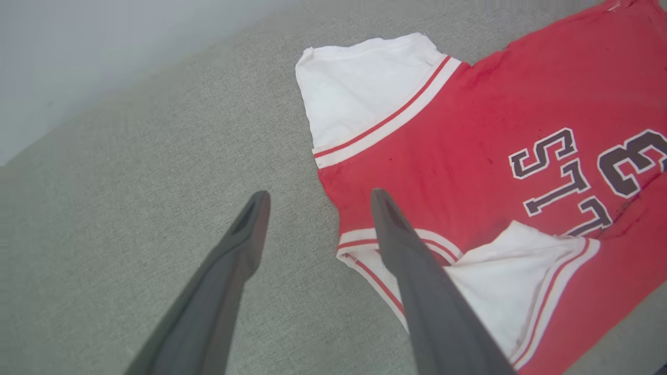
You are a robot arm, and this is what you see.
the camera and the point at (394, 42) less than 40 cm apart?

yes

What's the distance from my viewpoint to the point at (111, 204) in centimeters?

24.1 cm

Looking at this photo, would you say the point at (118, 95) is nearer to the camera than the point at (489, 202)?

no

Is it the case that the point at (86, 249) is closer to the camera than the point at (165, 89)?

yes

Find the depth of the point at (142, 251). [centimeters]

22.2 cm

